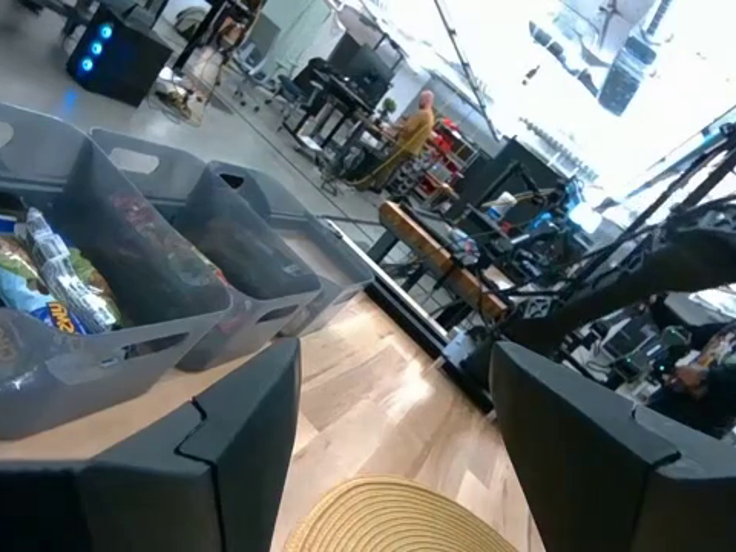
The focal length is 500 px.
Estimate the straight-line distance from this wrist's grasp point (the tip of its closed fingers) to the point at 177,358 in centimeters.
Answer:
24.6

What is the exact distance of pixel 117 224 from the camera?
1.189ft

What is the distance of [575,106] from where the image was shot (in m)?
4.308

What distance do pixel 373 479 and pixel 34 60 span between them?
338.3cm

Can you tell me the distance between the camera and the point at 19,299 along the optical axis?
0.271 meters

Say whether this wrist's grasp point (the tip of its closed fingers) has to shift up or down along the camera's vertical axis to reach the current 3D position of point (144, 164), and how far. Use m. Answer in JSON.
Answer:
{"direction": "up", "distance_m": 0.123}

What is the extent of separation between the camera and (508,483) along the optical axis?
598 millimetres

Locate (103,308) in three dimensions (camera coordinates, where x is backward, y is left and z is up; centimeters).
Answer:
(-29.8, 16.1, -2.0)

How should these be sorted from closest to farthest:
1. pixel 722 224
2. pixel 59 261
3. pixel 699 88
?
pixel 59 261 → pixel 722 224 → pixel 699 88

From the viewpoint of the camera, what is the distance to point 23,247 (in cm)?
31.1

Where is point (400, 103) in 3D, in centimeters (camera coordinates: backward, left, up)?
(-454.8, -29.8, 157.6)

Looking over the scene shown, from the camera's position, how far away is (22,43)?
2904 mm

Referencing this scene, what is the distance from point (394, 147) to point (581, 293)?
11.850 feet

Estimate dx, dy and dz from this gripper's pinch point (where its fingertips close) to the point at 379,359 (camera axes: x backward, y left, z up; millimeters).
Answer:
(-530, -6, -88)

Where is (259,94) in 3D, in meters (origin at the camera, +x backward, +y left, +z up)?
(-4.283, 0.938, 1.571)

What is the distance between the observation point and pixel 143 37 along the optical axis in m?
2.978

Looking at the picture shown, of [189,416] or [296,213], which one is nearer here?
[189,416]

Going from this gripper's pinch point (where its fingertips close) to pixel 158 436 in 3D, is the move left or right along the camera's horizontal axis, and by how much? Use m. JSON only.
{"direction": "left", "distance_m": 0.035}

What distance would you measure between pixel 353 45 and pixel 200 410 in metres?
4.486

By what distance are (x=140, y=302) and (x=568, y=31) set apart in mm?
4698

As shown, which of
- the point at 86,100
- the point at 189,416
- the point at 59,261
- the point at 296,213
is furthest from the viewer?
the point at 86,100

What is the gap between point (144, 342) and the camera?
283mm

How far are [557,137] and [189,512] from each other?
4.820 meters

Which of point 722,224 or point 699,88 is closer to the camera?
point 722,224

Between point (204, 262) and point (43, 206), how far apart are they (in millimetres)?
144

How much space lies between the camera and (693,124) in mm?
4027

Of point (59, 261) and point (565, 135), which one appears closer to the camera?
point (59, 261)
